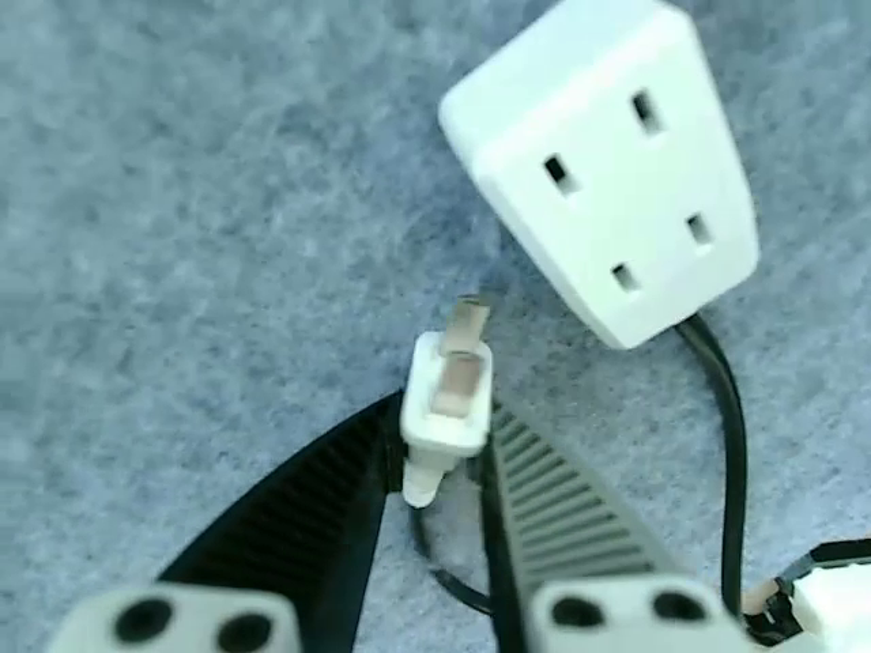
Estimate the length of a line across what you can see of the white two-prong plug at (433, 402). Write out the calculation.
Physical size ≈ 1.6 cm
Edges: (403, 402), (490, 402)
Size in pixels = 490 - 403 = 87 px
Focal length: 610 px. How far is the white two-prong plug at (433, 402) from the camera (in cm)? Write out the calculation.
Distance = focal length * physical size / size in pixels = 610 * 1.6 / 87 = 11.2 cm
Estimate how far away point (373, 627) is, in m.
0.177
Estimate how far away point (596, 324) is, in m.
0.099
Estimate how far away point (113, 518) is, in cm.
12.7
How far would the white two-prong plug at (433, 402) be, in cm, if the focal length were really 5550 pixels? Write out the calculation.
Distance = focal length * physical size / size in pixels = 5550 * 1.6 / 87 = 102.1 cm
